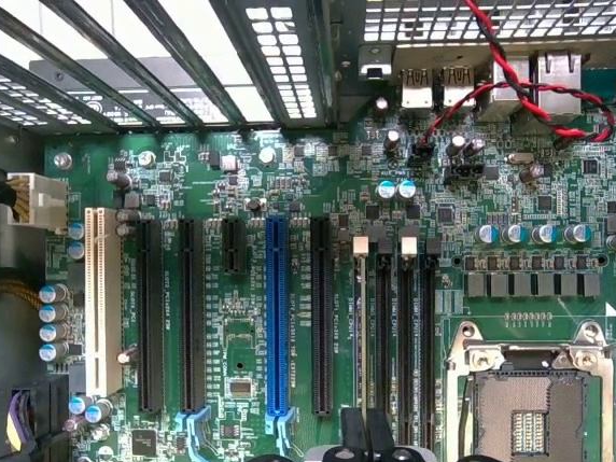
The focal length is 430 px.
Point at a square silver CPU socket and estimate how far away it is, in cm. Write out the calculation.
Position in the image: (531, 415)
Opposite edges: (446, 409), (612, 409)
Span in pixels = 612 - 446 = 166 px
Real span ≈ 7.6 cm
Depth = focal length * real span / span in pixels = 430 * 7.6 / 166 = 19.7 cm
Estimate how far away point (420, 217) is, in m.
0.20
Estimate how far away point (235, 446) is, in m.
0.20
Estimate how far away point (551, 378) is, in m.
0.19
